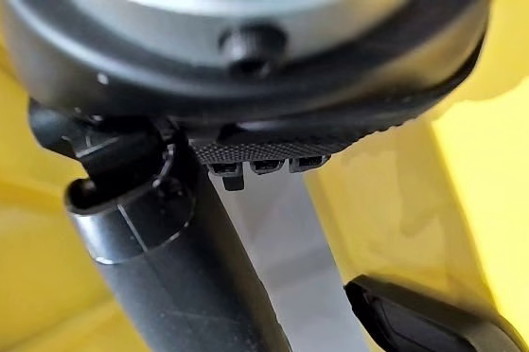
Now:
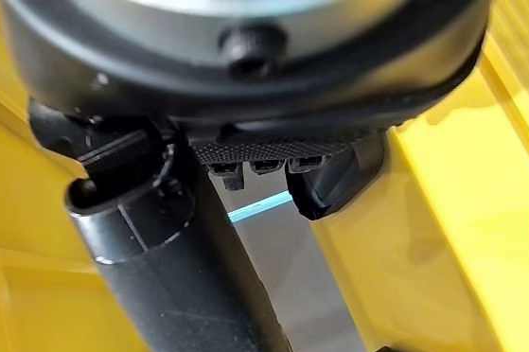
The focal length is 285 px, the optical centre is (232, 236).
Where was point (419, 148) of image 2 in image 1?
hidden
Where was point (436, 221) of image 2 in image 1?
[427, 134]
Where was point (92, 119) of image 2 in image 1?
on the gripper
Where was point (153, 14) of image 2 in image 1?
on the gripper
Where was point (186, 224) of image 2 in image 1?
on the gripper
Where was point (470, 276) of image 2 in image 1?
[456, 192]
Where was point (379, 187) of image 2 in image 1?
hidden
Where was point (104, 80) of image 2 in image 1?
on the gripper
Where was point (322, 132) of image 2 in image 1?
on the gripper
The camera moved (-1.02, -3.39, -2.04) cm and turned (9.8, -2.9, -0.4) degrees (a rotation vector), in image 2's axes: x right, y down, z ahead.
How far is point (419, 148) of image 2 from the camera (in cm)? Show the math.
Match in image 1: hidden, so can't triangulate
Depth ≈ 28.9 cm
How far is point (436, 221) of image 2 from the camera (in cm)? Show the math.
Match in image 1: (427, 134)
Lens distortion: small
Without the rotation = (427, 134) rotated by (-9.8, 2.9, 0.4) degrees = (440, 185)
Shift in y = 185 − 221 = -36 px
Pixels from centre = 185 − 236 = -51 px
Depth = (focal length × move down − pixels from centre × move ahead) / shift = (285 × (-3.39) − (-51) × (-2.04)) / (-36) = (-966.15 − 104.04) / (-36) = -1070.19 / (-36) = 29.7 cm
